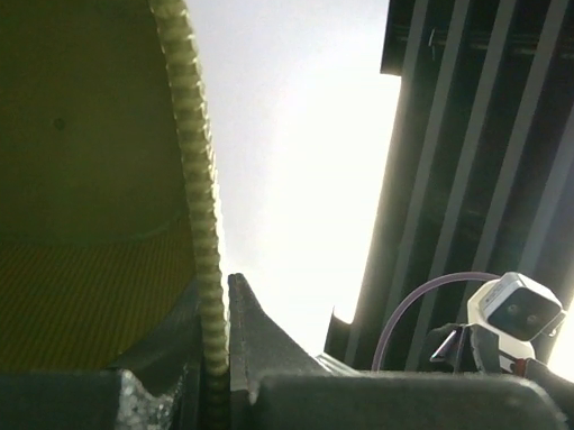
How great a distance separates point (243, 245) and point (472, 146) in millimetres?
1947

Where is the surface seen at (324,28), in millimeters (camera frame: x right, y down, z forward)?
(54, -287, 755)

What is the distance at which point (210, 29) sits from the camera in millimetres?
578

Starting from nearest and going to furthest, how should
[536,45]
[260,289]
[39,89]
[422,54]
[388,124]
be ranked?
[39,89], [260,289], [536,45], [422,54], [388,124]

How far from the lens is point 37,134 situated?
7.99 inches

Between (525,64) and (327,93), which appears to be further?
(525,64)

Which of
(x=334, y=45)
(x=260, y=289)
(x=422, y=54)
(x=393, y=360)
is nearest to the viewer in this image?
(x=334, y=45)

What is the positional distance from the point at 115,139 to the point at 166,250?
5.6 centimetres

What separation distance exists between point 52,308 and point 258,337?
13.4cm

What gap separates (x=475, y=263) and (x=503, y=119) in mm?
788

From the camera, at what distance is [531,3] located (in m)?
2.056

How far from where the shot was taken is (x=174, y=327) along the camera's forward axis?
95mm

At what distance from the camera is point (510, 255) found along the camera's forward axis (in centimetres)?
255.9

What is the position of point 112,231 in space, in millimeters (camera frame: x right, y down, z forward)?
(-83, 8, 222)

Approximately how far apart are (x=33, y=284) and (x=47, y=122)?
0.234ft

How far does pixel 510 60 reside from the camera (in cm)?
221.1

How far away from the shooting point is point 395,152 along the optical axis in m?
2.792

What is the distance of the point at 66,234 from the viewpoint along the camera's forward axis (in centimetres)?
21.8

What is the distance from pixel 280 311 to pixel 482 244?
1.931m

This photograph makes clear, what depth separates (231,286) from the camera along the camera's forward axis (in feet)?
0.414

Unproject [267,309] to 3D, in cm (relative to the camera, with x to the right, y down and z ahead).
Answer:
(-3.9, 17.9, 91.9)

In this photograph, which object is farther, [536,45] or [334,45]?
[536,45]
